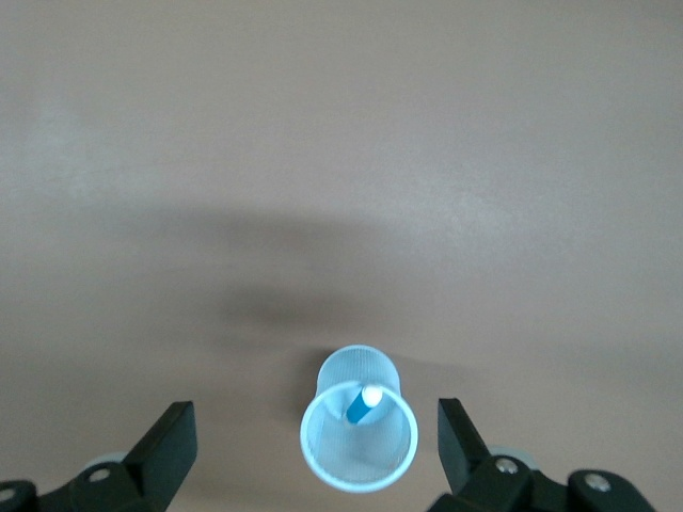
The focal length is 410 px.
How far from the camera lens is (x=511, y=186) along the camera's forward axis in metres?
0.38

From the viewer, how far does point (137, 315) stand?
1.372 feet

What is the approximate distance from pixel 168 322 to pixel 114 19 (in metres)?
0.30

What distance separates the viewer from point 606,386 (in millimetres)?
395

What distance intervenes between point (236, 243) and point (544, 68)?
1.085 ft

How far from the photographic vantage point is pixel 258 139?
0.40m

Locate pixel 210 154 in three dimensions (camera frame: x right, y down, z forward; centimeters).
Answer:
(-12.9, -10.0, 39.9)

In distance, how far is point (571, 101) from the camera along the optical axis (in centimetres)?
37.4

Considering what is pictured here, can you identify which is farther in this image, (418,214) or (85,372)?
(85,372)

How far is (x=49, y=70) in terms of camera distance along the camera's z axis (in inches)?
15.81

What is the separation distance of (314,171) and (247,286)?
0.13m

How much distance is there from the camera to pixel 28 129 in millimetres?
408

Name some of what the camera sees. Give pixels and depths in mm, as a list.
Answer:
- blue cup [358,432]: 387 mm

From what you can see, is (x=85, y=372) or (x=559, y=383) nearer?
(x=559, y=383)

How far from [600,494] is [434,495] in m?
0.38

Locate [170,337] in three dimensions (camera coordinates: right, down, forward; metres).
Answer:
(-0.177, 0.081, 0.418)

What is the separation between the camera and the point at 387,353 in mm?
406
